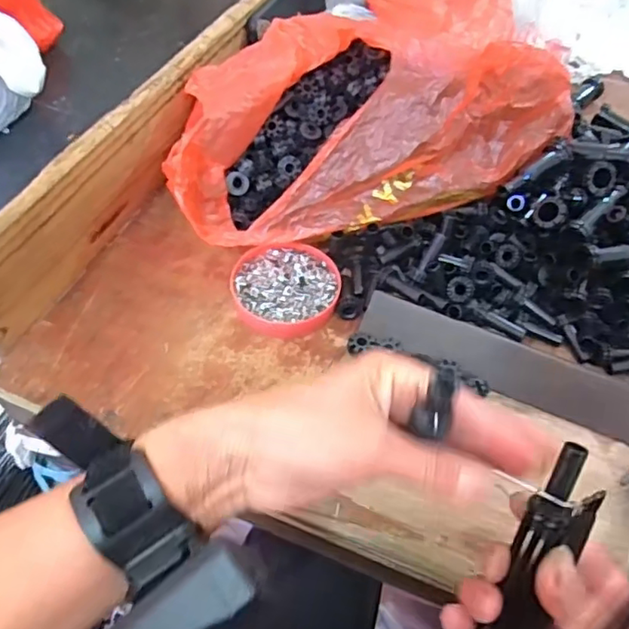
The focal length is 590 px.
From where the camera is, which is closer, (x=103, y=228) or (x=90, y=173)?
(x=90, y=173)

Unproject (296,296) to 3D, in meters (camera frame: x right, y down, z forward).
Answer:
(-0.014, -0.014, 0.449)

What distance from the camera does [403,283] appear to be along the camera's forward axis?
43.9 centimetres

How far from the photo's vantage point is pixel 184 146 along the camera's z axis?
0.442 m

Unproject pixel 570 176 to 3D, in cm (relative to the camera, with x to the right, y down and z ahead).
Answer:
(20.9, -11.2, 48.3)

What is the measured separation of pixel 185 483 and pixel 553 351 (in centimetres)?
30.3

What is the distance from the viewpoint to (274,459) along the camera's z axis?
0.253 metres

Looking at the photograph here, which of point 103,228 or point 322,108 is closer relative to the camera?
point 103,228

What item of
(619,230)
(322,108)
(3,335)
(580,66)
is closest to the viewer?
(3,335)

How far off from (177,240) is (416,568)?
0.310 m

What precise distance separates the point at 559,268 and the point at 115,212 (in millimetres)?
352

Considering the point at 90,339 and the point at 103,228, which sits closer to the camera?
the point at 90,339

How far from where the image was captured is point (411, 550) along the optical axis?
34.6 cm

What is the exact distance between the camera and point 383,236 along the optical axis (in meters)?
0.468

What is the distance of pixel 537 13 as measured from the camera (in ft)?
2.316

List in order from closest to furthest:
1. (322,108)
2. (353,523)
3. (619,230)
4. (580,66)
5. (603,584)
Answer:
(603,584) → (353,523) → (619,230) → (322,108) → (580,66)

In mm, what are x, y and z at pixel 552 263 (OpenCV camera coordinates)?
(183, -39, 452)

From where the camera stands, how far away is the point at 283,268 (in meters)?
0.460

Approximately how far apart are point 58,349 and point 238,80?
25.4 centimetres

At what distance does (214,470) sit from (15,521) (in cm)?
8.9

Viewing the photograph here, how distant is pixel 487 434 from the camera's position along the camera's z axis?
263 mm

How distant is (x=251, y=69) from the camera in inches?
19.20

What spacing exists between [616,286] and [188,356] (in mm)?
321
